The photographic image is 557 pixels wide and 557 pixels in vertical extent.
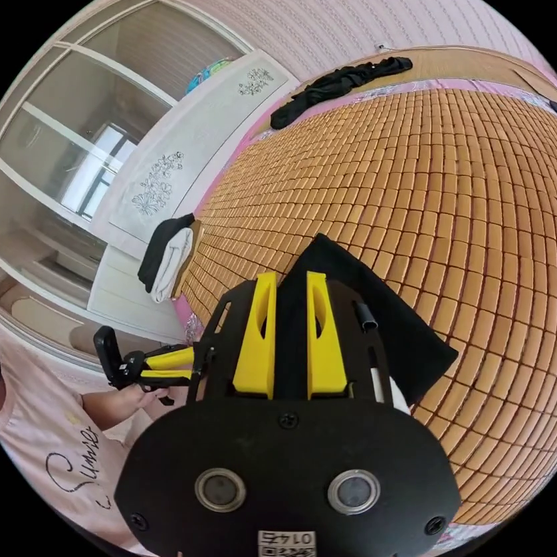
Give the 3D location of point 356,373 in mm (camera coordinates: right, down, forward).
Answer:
(29, 35, 61)

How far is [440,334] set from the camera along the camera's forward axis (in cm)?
14.3

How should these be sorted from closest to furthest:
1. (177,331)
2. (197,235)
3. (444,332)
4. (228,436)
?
(228,436) < (444,332) < (197,235) < (177,331)

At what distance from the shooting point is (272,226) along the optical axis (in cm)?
40.7

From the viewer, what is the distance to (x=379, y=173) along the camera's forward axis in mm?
268

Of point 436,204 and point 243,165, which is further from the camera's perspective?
point 243,165

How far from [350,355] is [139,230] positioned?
115.3 centimetres

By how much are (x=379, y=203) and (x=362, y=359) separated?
0.267 meters

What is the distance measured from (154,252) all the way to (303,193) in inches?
24.28

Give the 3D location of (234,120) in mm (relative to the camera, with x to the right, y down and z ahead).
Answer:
(-303, -1030, 951)

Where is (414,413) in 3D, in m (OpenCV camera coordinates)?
(0.133, 0.136, 0.127)

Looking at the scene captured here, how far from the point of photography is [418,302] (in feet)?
0.559

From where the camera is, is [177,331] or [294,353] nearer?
[294,353]

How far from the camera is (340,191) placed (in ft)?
1.032

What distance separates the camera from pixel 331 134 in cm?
41.7

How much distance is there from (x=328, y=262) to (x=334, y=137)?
390mm

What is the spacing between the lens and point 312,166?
15.98 inches

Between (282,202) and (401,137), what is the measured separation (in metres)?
0.304

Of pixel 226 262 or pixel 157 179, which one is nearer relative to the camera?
pixel 226 262

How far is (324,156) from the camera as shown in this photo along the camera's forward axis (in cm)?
39.1

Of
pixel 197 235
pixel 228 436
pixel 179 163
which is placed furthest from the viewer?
pixel 179 163

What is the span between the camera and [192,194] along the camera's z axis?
38.00 inches

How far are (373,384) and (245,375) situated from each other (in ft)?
0.153
